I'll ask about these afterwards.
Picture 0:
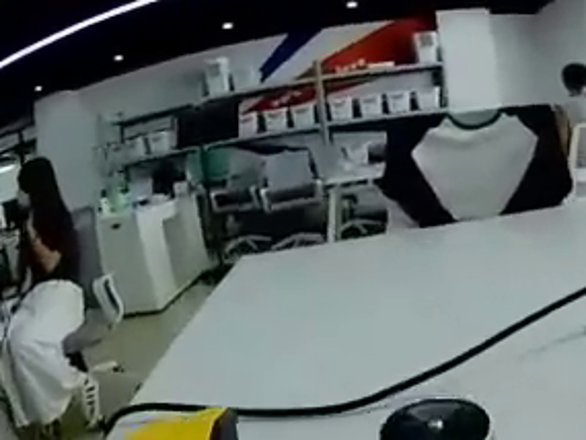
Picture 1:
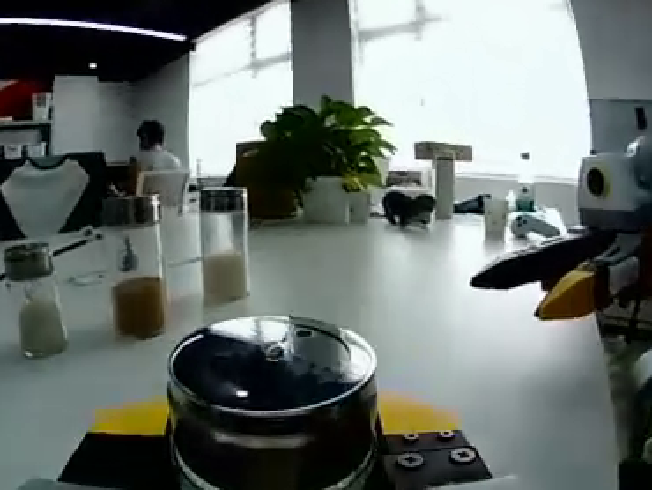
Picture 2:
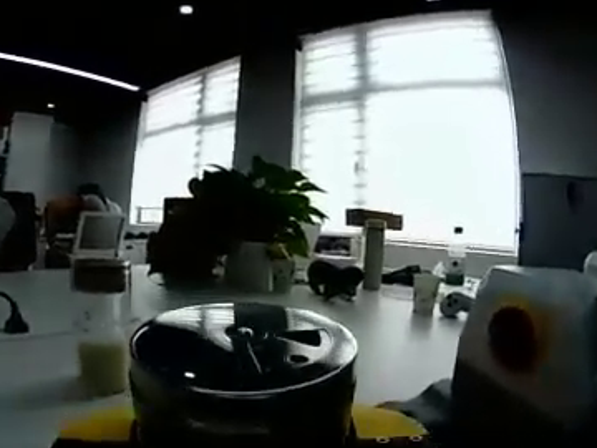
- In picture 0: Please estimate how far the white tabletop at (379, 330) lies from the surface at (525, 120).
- 77.7 centimeters
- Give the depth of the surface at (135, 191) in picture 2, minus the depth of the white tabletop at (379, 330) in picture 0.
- 353.6 centimeters
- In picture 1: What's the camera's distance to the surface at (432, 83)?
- 237.4 centimeters
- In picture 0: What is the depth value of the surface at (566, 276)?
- 44.6 centimeters
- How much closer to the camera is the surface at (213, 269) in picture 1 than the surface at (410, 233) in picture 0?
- 47.1 centimeters
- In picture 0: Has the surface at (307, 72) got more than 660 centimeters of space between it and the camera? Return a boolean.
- False
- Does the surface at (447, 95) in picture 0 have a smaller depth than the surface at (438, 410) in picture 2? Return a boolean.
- False
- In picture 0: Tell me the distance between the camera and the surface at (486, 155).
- 97.1 centimeters
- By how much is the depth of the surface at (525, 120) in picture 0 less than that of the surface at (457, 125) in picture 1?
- 139.9 centimeters
